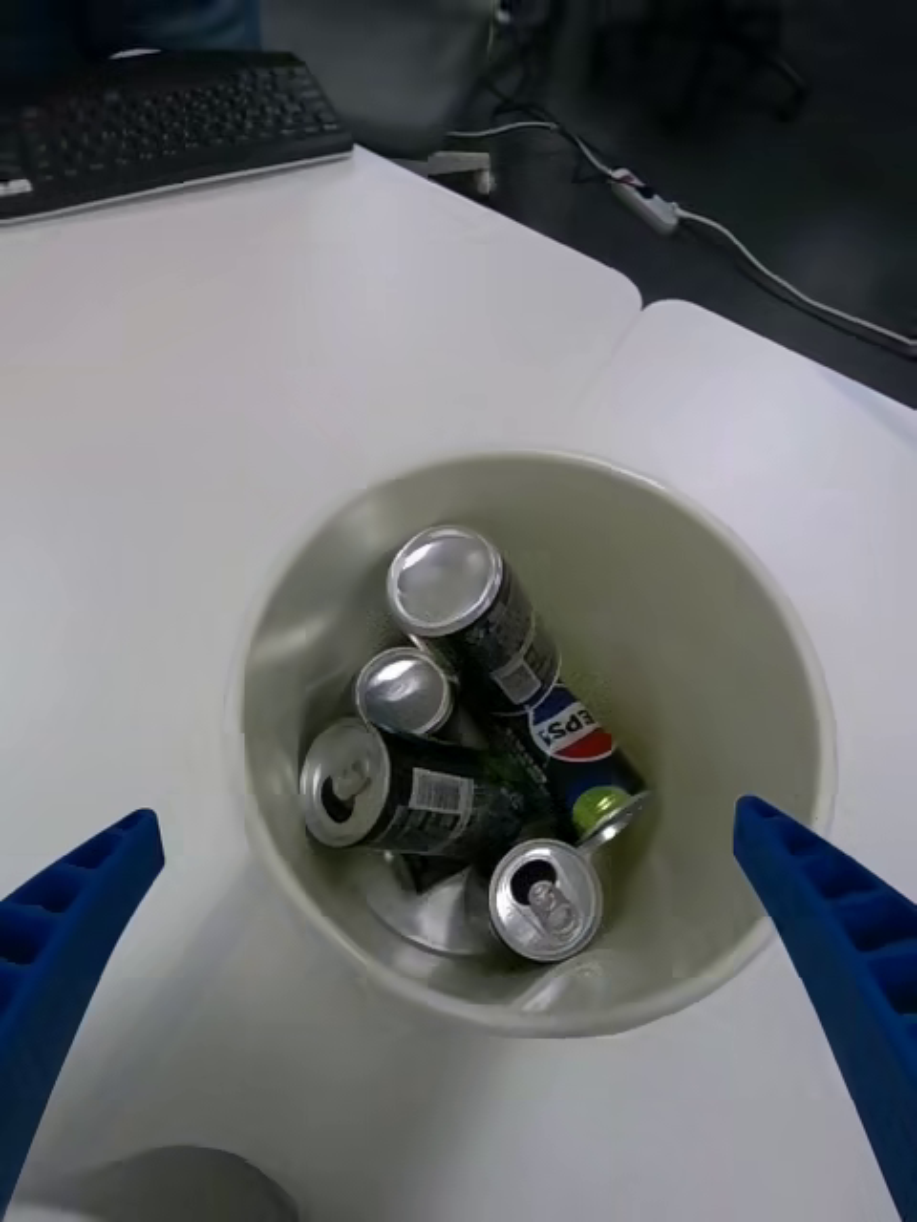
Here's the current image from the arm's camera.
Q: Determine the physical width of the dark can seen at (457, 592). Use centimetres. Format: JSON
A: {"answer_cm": 4.6}
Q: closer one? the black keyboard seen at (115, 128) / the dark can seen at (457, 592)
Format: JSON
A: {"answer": "dark can"}
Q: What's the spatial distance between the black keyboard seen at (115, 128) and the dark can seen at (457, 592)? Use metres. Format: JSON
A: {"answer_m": 0.707}
